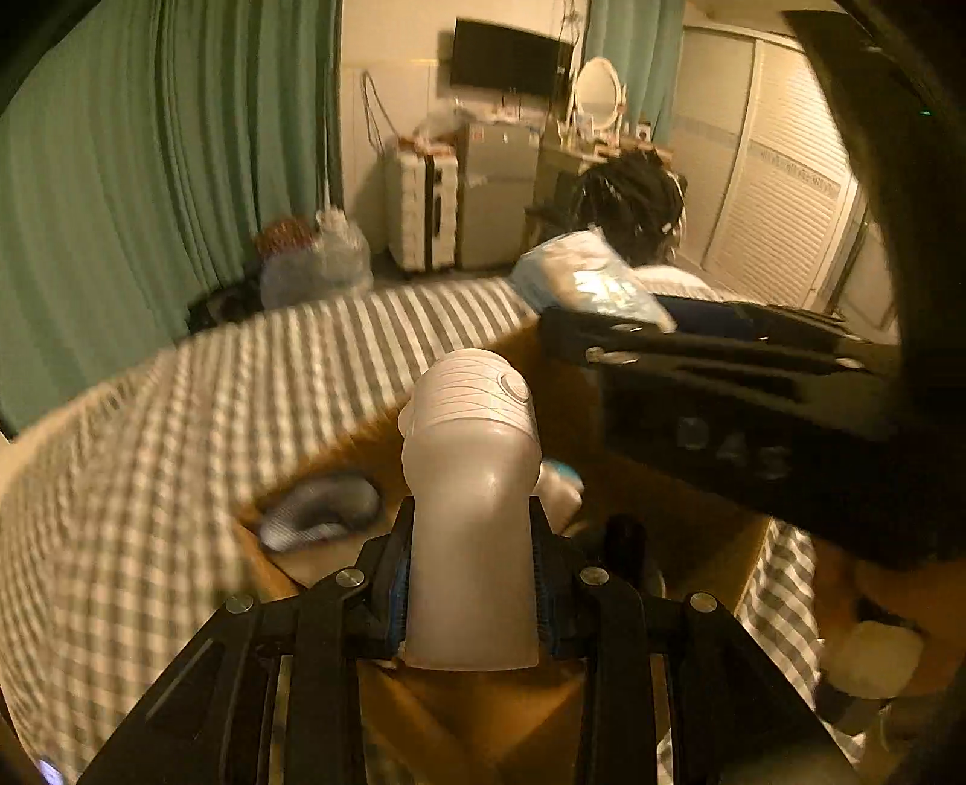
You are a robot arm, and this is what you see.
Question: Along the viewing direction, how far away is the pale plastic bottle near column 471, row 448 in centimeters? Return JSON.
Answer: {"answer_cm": 10.2}

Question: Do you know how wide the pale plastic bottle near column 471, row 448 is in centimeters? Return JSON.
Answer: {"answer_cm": 3.1}

